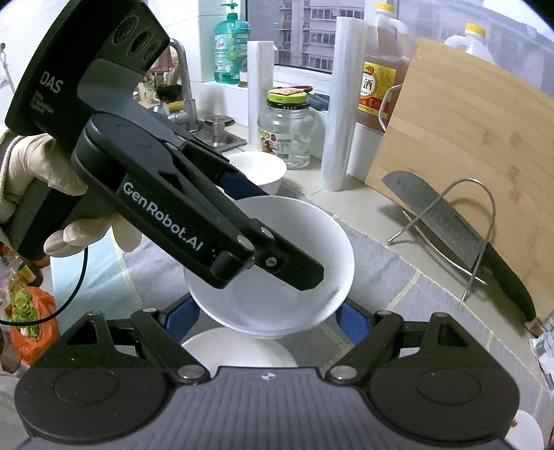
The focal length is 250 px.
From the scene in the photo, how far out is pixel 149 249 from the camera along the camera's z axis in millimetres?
329

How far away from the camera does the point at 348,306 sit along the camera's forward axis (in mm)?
117

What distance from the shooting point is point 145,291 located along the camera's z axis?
0.284 meters

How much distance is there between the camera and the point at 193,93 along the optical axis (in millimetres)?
815

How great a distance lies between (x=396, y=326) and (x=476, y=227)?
0.917ft

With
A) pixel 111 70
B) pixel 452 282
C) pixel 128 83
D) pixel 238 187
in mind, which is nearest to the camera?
pixel 111 70

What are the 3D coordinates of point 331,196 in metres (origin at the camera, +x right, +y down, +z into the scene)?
(0.112, -0.069, 0.435)

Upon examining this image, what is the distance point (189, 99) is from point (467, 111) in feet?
2.128

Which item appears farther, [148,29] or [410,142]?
[410,142]

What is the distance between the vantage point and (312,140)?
1.673ft

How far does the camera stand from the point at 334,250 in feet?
0.508

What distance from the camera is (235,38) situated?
0.590m

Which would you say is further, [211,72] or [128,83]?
[211,72]

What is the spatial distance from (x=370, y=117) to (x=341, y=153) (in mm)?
96

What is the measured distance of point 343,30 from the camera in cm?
26.7

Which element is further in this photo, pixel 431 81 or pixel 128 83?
pixel 431 81

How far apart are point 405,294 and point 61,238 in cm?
34.9

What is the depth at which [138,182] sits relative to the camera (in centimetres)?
7.5

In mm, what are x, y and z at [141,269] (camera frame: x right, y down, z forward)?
(-165, 44, 305)

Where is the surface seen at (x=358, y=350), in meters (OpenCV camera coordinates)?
(0.027, 0.034, 0.066)

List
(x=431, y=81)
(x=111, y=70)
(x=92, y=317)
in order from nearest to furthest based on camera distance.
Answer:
1. (x=92, y=317)
2. (x=111, y=70)
3. (x=431, y=81)

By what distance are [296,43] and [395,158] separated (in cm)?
48.5

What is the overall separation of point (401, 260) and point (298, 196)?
19.1 centimetres
